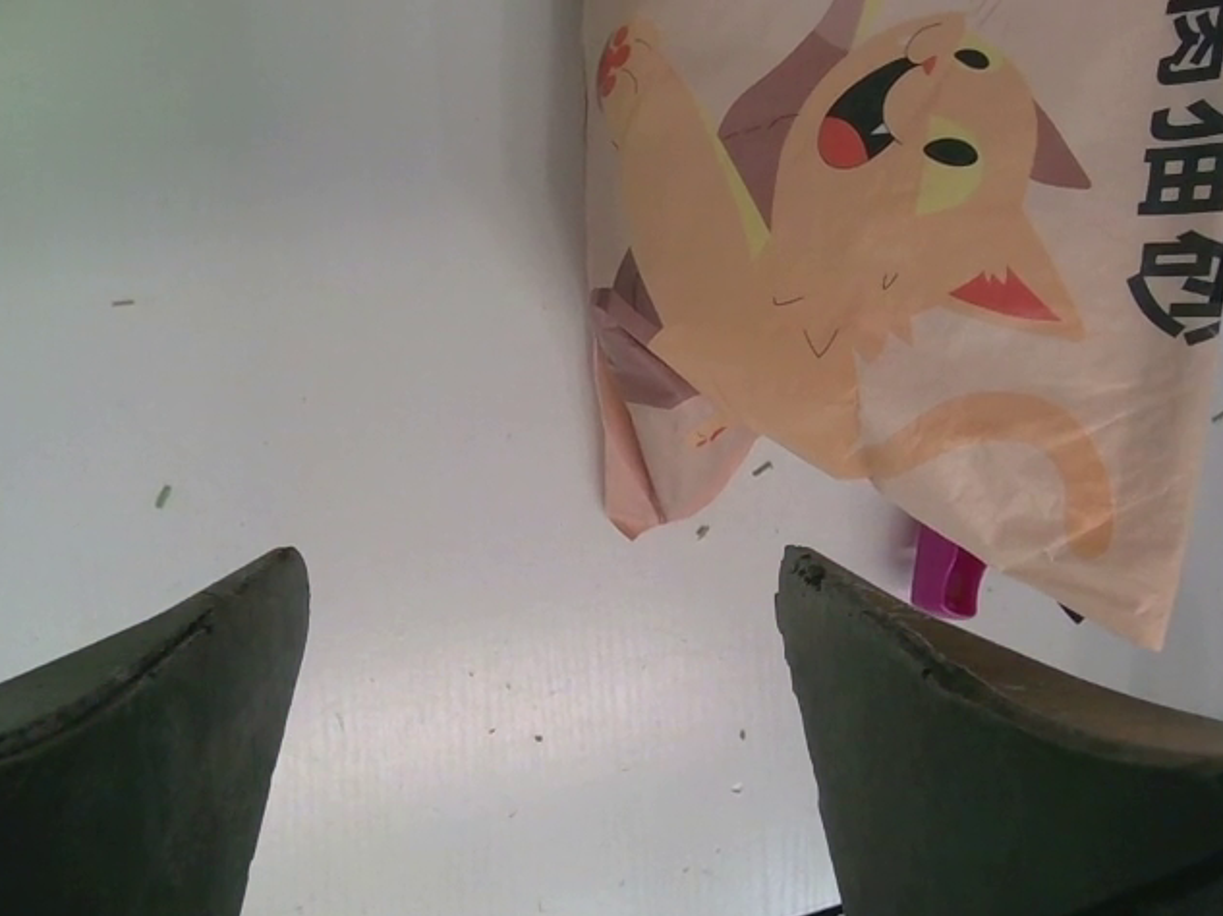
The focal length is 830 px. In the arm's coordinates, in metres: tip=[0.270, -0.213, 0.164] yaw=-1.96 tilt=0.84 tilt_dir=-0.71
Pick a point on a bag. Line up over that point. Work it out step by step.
Bag: at (916, 184)
Going straight down, the gripper lands at: (399, 479)
Gap right in the image ≈ 0.124 m
Gap up in the image ≈ 0.087 m
Image right, in the arm's axes = (cos(yaw), sin(yaw)) = (cos(-1.96), sin(-1.96)) = (-0.379, -0.925)
Image up, in the arm's axes = (-sin(yaw), cos(yaw)) = (0.925, -0.379)
Move = gap right × image right + gap up × image up = 0.124 × (-0.379, -0.925) + 0.087 × (0.925, -0.379) = (0.033, -0.148) m
Target = tip + move = (0.270, -0.213) + (0.033, -0.148) = (0.303, -0.361) m
Distance to move = √(0.033² + (-0.148)²) = 0.152 m
Lined up before moving (within 0.02 m)? 0.152 ≥ 0.02, so no
